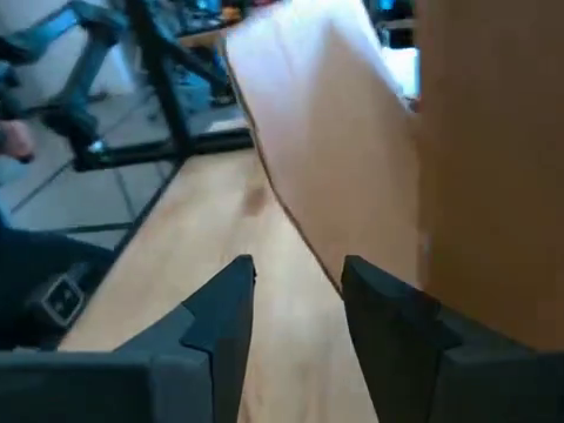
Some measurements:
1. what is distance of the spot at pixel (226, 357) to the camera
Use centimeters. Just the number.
7
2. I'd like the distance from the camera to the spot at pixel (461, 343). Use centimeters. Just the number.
6
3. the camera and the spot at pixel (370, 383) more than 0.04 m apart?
yes
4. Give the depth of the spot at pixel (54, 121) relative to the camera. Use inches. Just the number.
22
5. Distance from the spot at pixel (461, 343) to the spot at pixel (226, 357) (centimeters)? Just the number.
4
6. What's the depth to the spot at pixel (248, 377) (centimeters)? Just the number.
33
